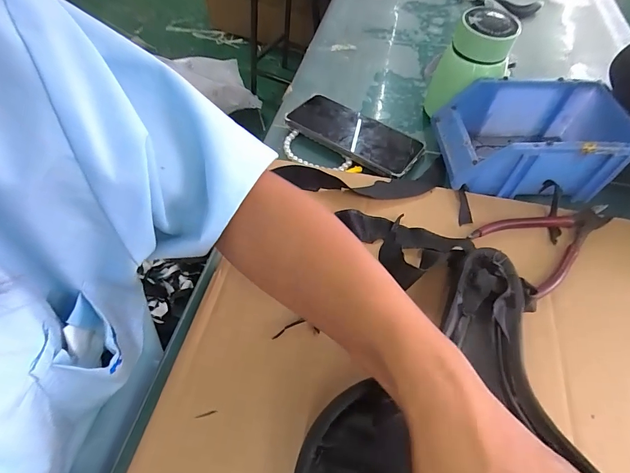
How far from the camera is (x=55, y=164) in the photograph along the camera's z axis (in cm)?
15.5

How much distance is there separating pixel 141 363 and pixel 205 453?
0.128m

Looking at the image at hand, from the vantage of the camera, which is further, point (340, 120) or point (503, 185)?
point (340, 120)

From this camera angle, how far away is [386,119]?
0.471 meters

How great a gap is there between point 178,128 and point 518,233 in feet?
1.076

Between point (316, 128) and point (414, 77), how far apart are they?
21.7cm

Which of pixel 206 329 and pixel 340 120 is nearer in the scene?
pixel 206 329

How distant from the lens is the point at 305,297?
0.207 m

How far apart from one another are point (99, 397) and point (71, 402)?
2.0 centimetres

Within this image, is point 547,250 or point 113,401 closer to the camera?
point 113,401

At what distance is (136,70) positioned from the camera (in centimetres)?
18.2

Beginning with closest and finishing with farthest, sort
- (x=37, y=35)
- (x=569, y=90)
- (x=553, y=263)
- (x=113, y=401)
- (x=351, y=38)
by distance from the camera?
(x=37, y=35) < (x=113, y=401) < (x=553, y=263) < (x=569, y=90) < (x=351, y=38)

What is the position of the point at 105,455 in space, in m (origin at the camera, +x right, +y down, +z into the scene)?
(-0.173, 0.180, 0.285)

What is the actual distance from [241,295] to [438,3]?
750mm

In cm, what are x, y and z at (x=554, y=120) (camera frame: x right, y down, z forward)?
(29.7, -14.3, 42.9)

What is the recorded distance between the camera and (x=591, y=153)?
0.331 m

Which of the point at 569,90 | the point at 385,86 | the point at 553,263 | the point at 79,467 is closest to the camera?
the point at 79,467

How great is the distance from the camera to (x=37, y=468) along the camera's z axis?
18.4 cm

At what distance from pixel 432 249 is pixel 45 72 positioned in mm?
292

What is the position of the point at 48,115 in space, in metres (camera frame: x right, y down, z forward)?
(-0.113, -0.051, 0.146)

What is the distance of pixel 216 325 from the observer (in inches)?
11.48

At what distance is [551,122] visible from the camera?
0.432 meters

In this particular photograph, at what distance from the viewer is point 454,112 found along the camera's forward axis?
0.402 meters
